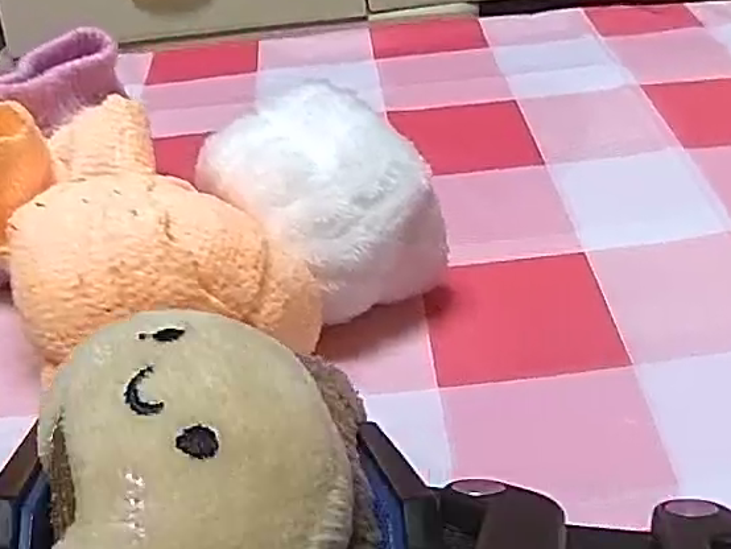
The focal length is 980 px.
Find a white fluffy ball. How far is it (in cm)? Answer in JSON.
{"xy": [329, 190], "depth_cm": 25.1}
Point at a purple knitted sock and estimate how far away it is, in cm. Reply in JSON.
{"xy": [65, 71], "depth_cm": 30.2}
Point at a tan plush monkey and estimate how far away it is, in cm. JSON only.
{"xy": [197, 494], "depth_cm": 9.1}
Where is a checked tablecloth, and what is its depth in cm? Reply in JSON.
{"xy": [725, 230], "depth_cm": 27.7}
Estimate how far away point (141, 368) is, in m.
0.102
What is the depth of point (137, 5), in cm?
139.4
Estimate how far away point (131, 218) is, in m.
0.220
